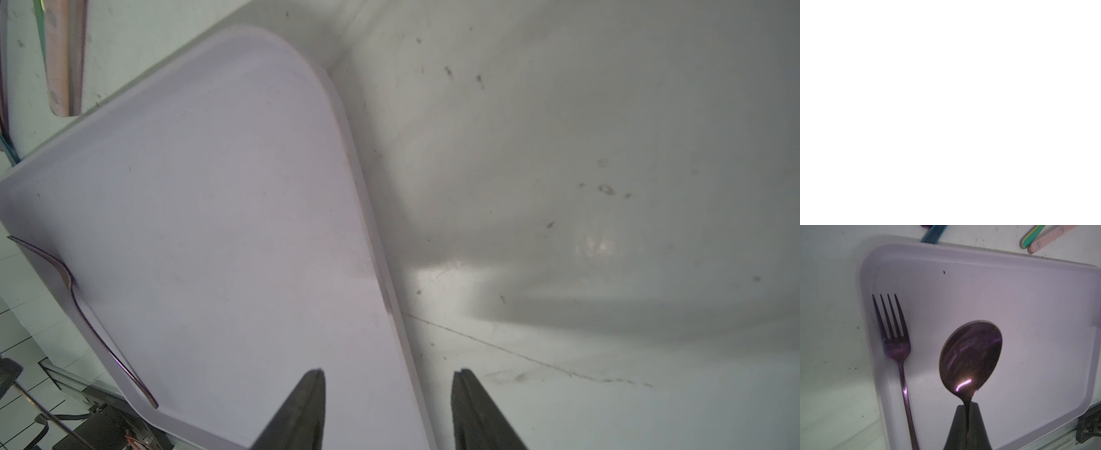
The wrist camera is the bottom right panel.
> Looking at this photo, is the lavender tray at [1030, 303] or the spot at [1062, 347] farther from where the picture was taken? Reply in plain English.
Looking at the lavender tray at [1030, 303] and the spot at [1062, 347], the one further back is the spot at [1062, 347].
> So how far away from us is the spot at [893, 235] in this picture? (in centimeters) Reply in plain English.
Looking through the camera, the spot at [893, 235] is about 11.8 centimeters away.
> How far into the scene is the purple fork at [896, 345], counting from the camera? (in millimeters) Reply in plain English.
Seen from the camera, the purple fork at [896, 345] lies at a depth of 128 millimeters.
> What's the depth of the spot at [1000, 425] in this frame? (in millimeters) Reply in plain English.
The camera sees the spot at [1000, 425] at a depth of 200 millimeters.
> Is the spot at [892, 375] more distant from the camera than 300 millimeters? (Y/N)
N
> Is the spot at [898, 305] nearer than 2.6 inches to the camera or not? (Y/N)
N
